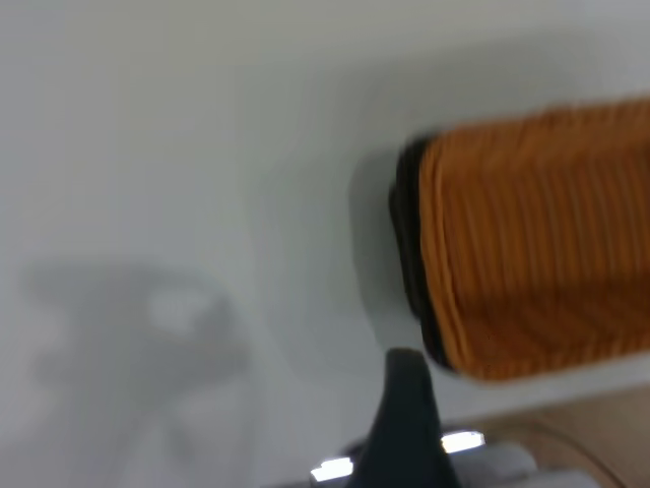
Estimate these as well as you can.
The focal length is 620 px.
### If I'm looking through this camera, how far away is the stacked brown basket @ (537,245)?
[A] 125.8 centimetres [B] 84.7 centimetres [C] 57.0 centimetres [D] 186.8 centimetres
C

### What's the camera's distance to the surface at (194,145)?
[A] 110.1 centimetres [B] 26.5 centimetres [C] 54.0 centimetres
C

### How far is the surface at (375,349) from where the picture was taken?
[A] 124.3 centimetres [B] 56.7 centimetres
B

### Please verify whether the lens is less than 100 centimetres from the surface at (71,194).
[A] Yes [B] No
A

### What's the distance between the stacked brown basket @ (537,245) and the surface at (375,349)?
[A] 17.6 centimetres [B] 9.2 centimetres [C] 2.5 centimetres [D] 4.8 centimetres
A

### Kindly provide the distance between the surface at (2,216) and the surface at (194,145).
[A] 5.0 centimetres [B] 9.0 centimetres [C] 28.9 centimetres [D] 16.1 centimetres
D

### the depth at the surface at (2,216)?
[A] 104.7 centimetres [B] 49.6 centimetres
B

